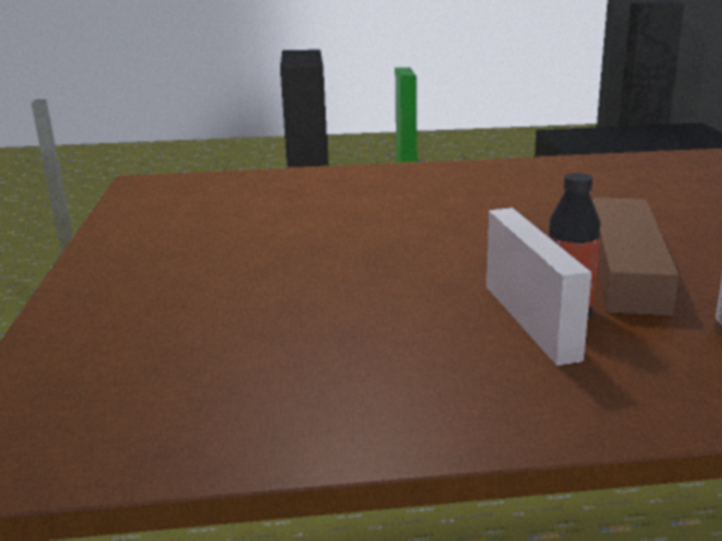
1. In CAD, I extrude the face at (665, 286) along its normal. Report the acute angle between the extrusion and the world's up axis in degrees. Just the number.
90
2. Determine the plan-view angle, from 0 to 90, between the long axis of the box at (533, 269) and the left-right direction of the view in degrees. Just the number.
77
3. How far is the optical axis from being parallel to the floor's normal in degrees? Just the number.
66
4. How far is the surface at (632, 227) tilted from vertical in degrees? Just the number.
90
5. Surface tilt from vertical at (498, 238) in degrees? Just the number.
0
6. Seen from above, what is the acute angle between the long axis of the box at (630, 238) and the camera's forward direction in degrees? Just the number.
11
